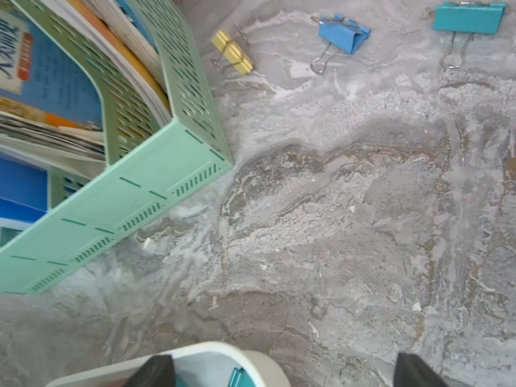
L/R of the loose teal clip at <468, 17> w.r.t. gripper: right
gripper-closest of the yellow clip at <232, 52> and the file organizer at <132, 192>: file organizer
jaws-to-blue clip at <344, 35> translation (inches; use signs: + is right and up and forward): +2.2, +3.4, +11.2
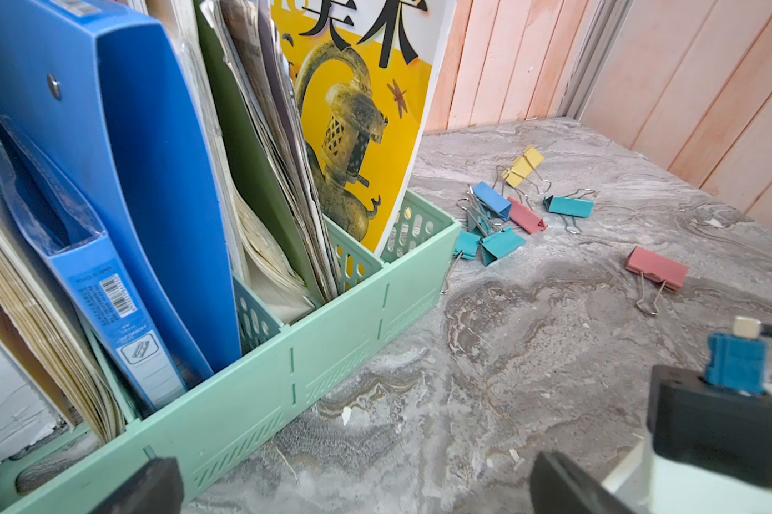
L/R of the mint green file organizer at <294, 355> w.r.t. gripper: left
